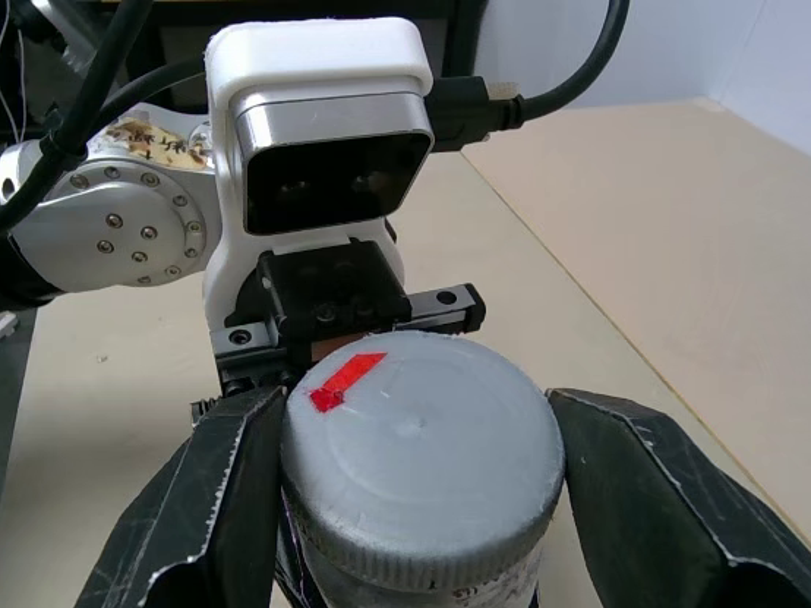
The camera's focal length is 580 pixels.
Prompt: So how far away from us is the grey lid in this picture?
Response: 3.4 in

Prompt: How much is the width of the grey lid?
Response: 1.7 in

